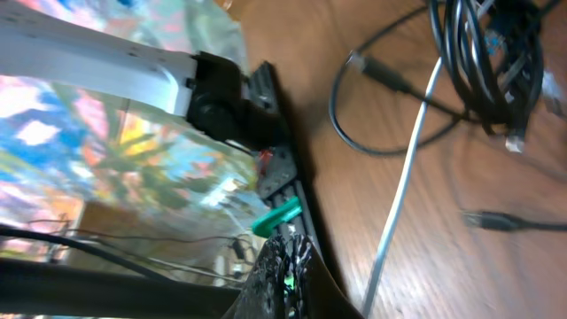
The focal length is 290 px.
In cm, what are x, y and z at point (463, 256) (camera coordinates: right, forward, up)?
(14.6, 22.8, -7.9)

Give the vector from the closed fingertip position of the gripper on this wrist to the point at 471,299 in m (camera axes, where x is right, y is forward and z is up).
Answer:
(0.144, 0.119, -0.072)

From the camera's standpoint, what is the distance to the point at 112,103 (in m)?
1.035

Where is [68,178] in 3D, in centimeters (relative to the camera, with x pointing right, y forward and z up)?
(-92.3, 123.8, -8.8)

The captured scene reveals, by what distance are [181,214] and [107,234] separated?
15.63 inches

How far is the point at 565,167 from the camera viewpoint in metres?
0.206

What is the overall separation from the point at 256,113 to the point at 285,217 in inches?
5.82

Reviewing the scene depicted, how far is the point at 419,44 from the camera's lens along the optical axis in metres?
0.342

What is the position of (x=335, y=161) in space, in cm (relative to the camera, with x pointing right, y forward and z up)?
(6.9, 36.4, -0.4)

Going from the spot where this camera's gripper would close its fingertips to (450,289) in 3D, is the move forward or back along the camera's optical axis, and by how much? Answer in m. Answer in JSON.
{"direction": "forward", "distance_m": 0.131}

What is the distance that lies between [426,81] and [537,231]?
0.179 m

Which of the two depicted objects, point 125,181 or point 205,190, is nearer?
point 125,181

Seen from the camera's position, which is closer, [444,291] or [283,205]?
[444,291]

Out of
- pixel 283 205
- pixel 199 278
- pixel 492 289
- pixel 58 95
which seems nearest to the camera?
pixel 492 289

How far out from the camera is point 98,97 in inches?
39.67

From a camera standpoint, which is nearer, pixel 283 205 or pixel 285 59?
pixel 283 205

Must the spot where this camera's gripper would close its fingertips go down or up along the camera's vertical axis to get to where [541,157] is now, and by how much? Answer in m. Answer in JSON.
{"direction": "up", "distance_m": 0.036}

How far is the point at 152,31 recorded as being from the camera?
850 millimetres

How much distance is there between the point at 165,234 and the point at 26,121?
34.55 inches

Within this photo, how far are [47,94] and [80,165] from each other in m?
0.348

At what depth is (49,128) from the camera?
105.5 cm

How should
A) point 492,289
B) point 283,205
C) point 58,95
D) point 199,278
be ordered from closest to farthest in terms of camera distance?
point 492,289, point 283,205, point 58,95, point 199,278

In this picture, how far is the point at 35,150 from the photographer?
1110 mm

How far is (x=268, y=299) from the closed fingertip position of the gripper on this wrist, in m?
0.033

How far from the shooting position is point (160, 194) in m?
1.419

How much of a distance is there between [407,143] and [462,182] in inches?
2.75

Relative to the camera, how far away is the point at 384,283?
26.4cm
